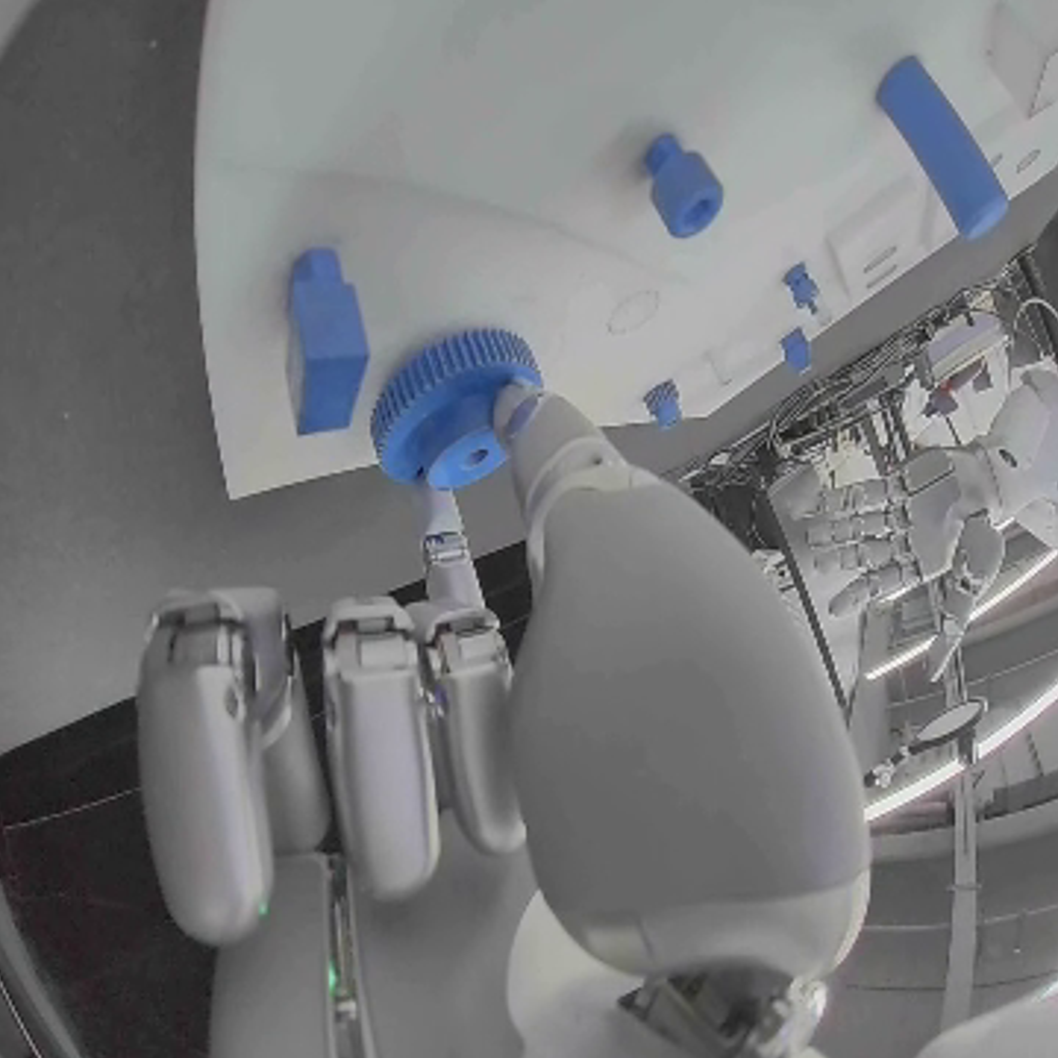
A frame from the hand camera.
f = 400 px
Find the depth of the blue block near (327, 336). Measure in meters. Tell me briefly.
Relative to the camera, the blue block near (327, 336) sits at a depth of 0.063 m.
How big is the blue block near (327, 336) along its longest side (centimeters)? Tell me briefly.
The estimate for the length of the blue block near (327, 336) is 3.2 cm.
